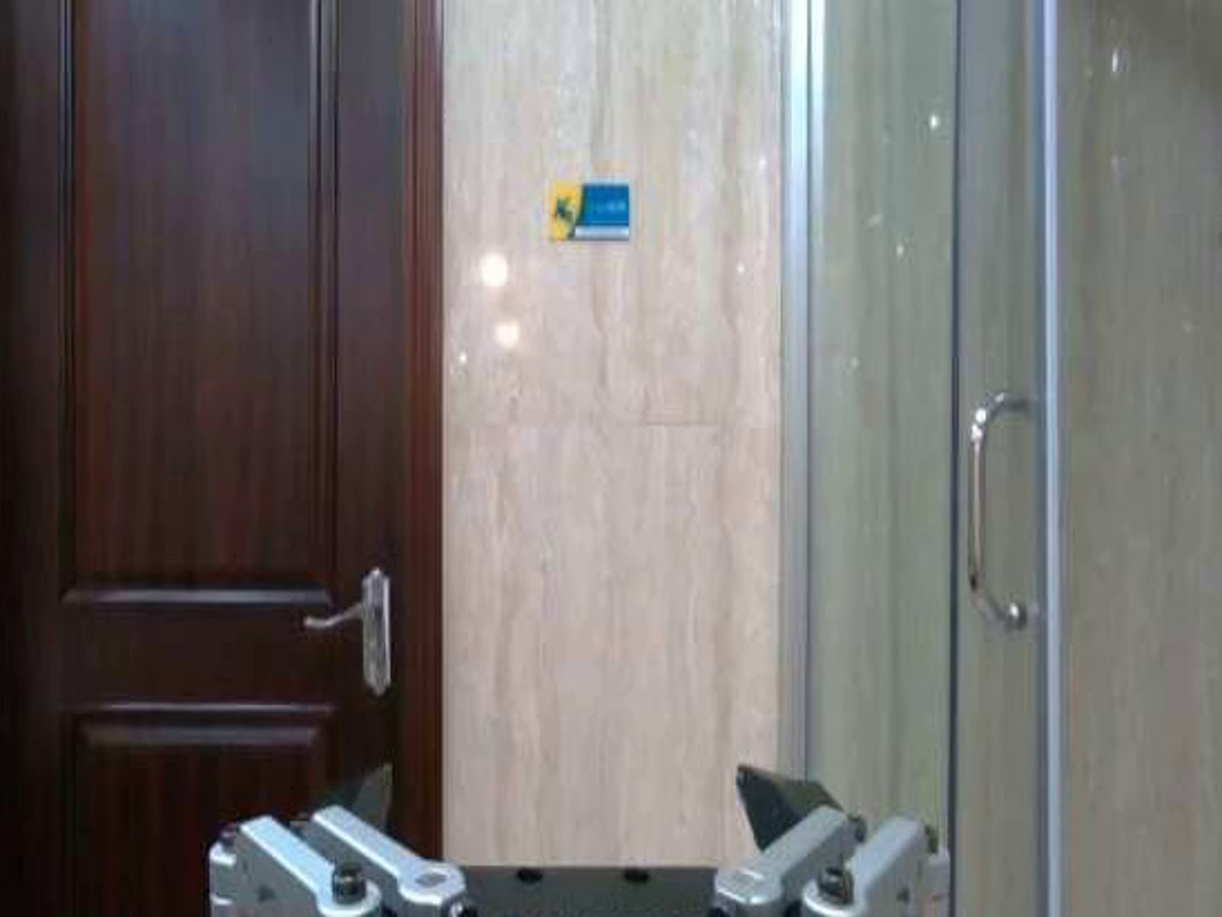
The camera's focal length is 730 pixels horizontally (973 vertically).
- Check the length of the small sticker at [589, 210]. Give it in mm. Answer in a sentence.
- Lengthwise, the small sticker at [589, 210] comes in at around 120 mm.
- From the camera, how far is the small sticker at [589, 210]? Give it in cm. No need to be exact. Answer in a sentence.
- From the lens, the small sticker at [589, 210] is about 108 cm away.
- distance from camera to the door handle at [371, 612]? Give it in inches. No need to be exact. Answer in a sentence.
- The door handle at [371, 612] has a depth from the camera of 45 in.
